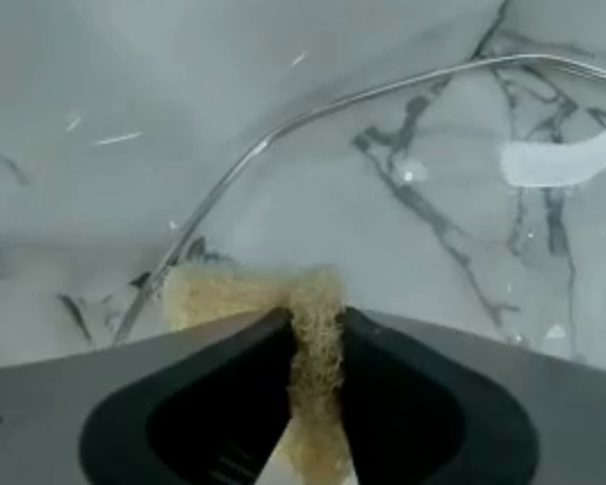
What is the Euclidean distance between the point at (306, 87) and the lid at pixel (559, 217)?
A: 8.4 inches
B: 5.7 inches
B: 5.7 inches
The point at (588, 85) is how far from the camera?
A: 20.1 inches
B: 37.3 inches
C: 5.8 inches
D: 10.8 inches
C: 5.8 inches
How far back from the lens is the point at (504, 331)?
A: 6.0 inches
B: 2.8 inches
A: 6.0 inches
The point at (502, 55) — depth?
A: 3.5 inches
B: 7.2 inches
B: 7.2 inches
